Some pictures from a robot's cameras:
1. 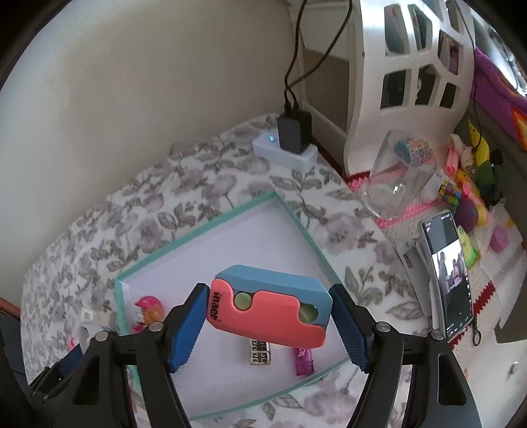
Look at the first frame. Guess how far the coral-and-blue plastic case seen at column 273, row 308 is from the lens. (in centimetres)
10.1 cm, roughly.
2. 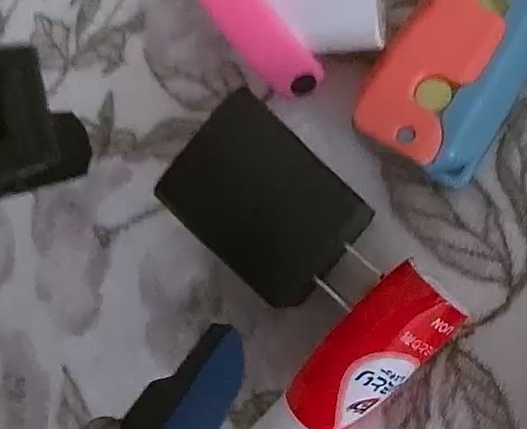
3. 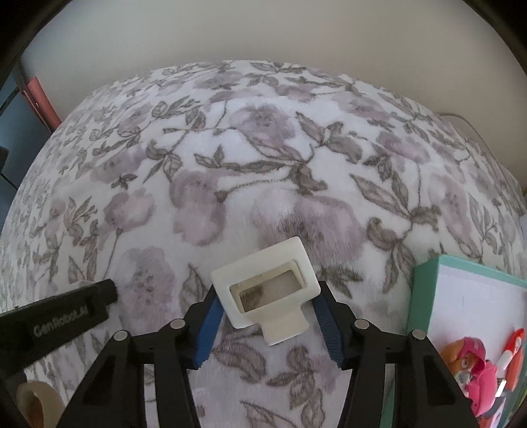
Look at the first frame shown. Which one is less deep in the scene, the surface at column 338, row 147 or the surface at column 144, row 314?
The surface at column 144, row 314 is closer to the camera.
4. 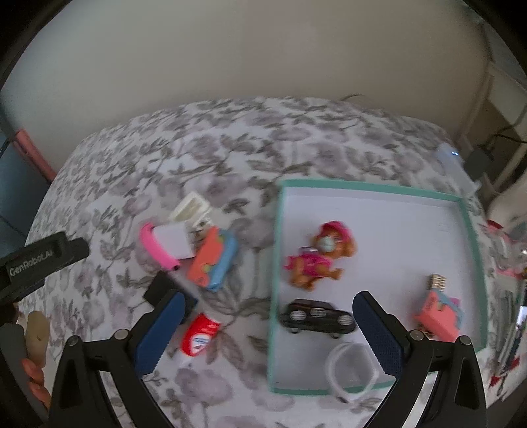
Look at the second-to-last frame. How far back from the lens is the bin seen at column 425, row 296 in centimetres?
Maybe 9.5 cm.
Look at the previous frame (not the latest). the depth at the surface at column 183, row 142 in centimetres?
That's 17.2 cm.
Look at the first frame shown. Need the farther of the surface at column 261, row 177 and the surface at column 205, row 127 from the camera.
I think the surface at column 205, row 127.
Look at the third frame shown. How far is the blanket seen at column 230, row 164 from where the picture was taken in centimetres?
It's roughly 16.3 cm from the lens.
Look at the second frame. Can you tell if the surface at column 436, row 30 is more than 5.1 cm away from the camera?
yes
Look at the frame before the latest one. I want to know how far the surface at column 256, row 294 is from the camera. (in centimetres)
The camera is 9.8 cm from the surface at column 256, row 294.
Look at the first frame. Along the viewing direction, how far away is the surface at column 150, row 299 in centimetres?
Around 22.5 cm.
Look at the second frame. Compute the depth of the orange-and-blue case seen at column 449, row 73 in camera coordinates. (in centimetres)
Looks like 12.3 cm.
